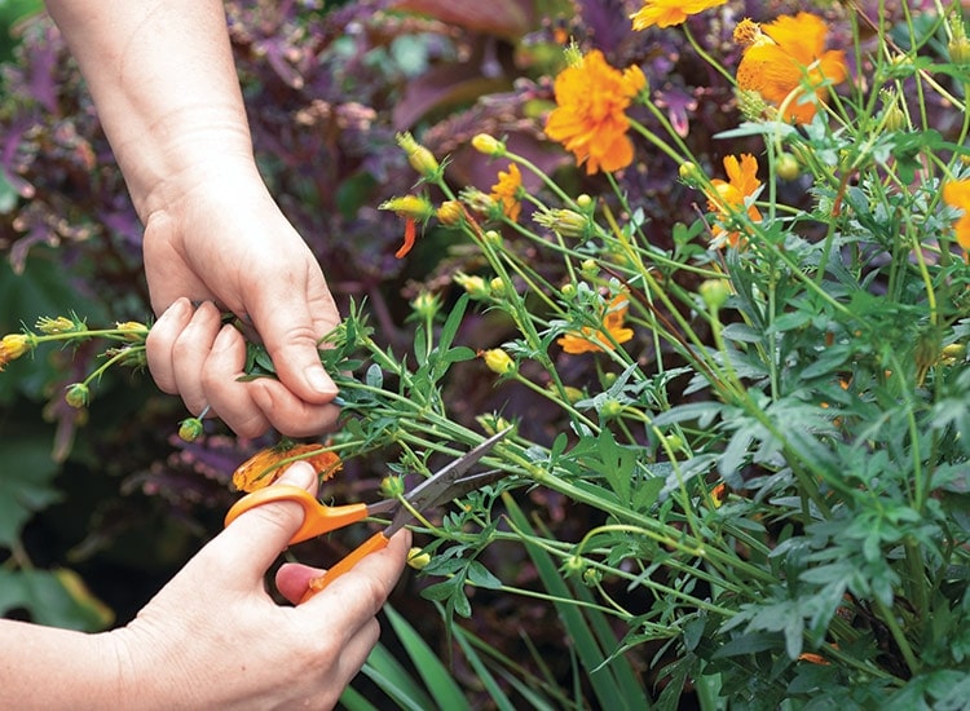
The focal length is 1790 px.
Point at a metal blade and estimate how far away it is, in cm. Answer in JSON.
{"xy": [446, 482], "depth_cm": 83.4}
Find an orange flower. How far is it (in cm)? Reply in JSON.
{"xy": [595, 113], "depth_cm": 73.5}
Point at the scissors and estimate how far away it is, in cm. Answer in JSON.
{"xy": [355, 513], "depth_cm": 85.5}
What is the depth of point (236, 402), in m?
0.89
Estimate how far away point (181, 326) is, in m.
0.91
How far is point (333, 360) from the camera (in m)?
0.83
